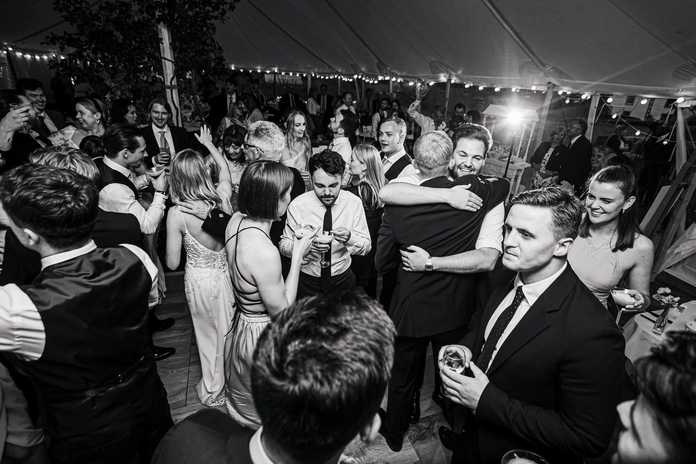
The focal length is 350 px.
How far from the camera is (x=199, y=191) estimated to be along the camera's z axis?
231 centimetres

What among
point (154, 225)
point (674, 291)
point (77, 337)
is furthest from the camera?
point (674, 291)

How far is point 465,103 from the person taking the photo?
8812 mm

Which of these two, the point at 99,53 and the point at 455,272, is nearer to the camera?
the point at 455,272

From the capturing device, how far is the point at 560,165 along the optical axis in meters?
5.01

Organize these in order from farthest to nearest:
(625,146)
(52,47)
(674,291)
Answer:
(52,47) > (625,146) > (674,291)

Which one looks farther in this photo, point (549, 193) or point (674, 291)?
point (674, 291)

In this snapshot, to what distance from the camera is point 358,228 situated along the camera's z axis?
2645 millimetres

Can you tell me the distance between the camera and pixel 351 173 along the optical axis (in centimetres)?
345

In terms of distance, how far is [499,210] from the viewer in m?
2.01

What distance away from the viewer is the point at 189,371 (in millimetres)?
2842

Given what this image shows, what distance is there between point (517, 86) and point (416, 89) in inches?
148

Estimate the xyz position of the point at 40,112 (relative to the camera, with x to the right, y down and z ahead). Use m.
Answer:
(-3.17, -1.23, 3.61)

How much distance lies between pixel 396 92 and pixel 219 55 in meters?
7.55

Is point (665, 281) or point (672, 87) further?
point (665, 281)

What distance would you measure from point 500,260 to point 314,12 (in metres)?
8.86

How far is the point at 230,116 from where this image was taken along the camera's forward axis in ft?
16.8

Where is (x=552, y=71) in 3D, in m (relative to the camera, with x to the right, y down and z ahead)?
(3.02, -2.36, 5.16)

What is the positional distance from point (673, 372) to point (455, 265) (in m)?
1.19

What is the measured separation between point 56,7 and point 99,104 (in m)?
1.06

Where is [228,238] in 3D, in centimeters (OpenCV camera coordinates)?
(-62, 3, 183)

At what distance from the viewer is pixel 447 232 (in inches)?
75.2

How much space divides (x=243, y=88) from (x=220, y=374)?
376 inches
